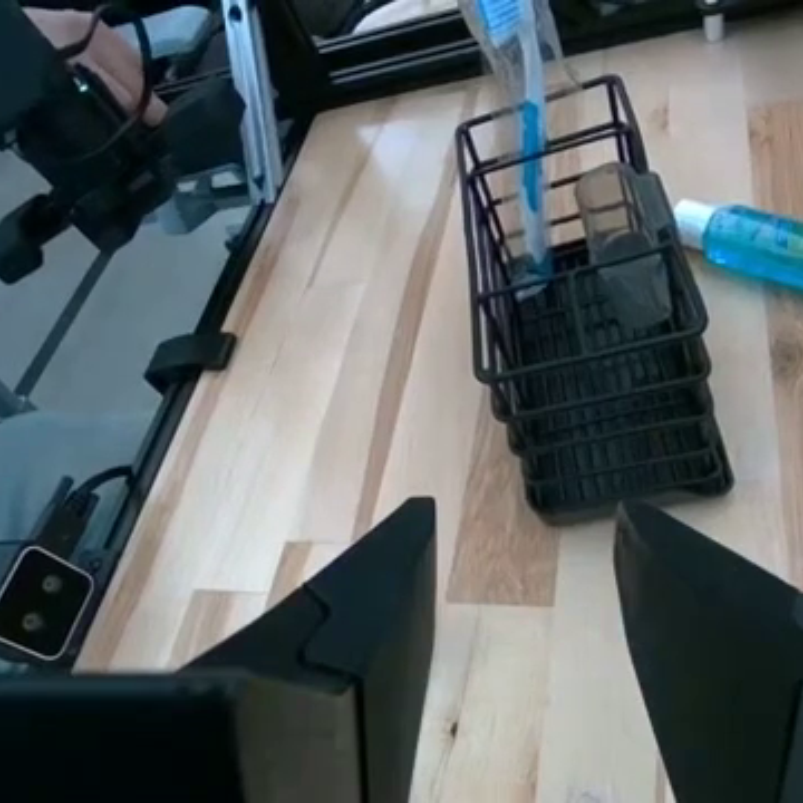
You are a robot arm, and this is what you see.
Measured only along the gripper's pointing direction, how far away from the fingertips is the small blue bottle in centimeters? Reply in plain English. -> Along where the gripper points, the separation between its tips and the small blue bottle is 23.0 cm.
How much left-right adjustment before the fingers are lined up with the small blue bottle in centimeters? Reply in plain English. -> The lateral offset of the small blue bottle from the gripper fingertips is 14.3 cm right.
